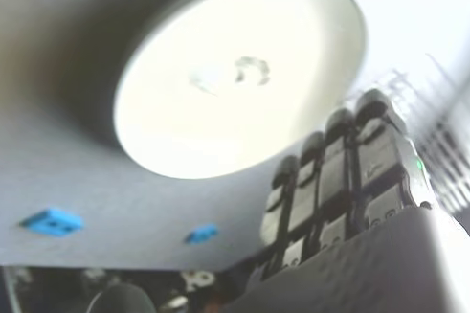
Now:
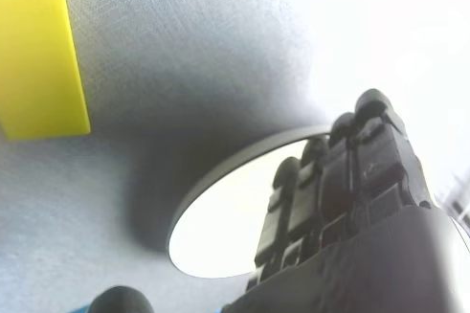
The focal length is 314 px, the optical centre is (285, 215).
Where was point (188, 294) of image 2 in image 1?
[160, 205]
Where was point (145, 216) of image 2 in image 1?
[87, 96]
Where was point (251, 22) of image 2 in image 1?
out of view
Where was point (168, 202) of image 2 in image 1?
[113, 78]
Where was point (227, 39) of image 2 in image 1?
out of view
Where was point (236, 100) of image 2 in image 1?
out of view
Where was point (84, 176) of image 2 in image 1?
out of view
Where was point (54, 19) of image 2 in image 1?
out of view
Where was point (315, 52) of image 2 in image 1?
out of view
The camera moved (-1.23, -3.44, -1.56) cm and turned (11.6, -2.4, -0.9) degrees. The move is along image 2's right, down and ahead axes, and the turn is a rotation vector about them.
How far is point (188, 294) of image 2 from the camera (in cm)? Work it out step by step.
Same point in image 1: (160, 205)
Lens distortion: small
Corrected for the turn = (160, 205) rotated by (-11.6, 2.4, 0.9) degrees = (173, 267)
Disparity in y = 267 − 294 = -27 px
Pixels from centre = 267 − 215 = 52 px
Depth = (focal length × move down − pixels from centre × move ahead) ÷ disparity = (314 × (-3.44) − 52 × (-1.56)) ÷ (-27) = (-1080.16 − (-81.12)) ÷ (-27) = -999.04 ÷ (-27) = 37.0 cm
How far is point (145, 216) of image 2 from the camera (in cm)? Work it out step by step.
Same point in image 1: (87, 96)
Lens distortion: small
Corrected for the turn = (87, 96) rotated by (-11.6, 2.4, 0.9) degrees = (116, 164)
Disparity in y = 164 − 216 = -52 px
Pixels from centre = 164 − 215 = -51 px
Depth = (focal length × move down − pixels from centre × move ahead) ÷ disparity = (314 × (-3.44) − (-51) × (-1.56)) ÷ (-52) = (-1080.16 − 79.56) ÷ (-52) = -1159.72 ÷ (-52) = 22.3 cm
